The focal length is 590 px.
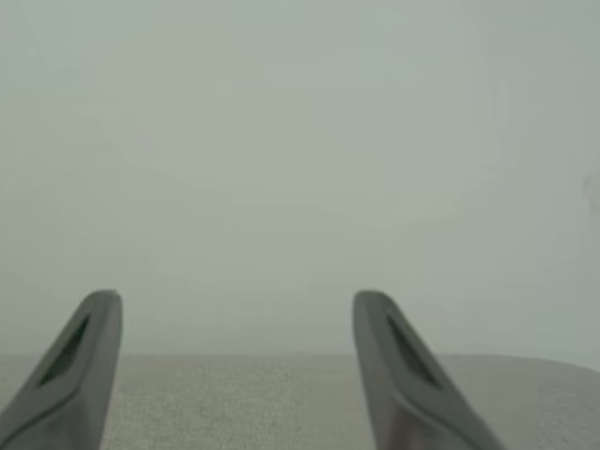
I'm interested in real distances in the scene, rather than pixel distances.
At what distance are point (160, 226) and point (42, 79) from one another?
0.183 metres

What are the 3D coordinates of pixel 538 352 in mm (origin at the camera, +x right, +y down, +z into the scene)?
(272, 148, 692)

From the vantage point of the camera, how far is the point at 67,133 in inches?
22.25

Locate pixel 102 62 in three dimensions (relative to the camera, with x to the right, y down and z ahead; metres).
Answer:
(-0.188, -0.155, 0.553)

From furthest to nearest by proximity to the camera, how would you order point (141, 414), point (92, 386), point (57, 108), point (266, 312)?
point (266, 312)
point (57, 108)
point (141, 414)
point (92, 386)

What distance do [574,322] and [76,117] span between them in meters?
0.584

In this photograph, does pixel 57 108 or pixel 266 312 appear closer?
pixel 57 108

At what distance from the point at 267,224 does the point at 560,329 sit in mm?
357

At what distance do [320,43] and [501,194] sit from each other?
0.243 meters

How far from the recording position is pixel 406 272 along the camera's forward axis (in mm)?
646

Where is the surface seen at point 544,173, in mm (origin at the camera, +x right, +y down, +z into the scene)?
(248, -51, 636)

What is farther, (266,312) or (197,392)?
(266,312)

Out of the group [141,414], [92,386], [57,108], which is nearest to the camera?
[92,386]

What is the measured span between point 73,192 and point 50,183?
0.079 feet

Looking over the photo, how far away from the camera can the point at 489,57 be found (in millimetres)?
598

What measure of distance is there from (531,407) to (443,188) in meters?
0.261

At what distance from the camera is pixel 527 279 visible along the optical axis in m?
0.666

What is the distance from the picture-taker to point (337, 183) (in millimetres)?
611

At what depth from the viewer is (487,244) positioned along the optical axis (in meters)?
0.649

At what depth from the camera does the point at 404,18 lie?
0.578 meters

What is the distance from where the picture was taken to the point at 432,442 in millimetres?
76

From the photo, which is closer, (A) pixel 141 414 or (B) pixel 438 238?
(A) pixel 141 414

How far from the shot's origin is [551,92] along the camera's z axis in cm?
61.5
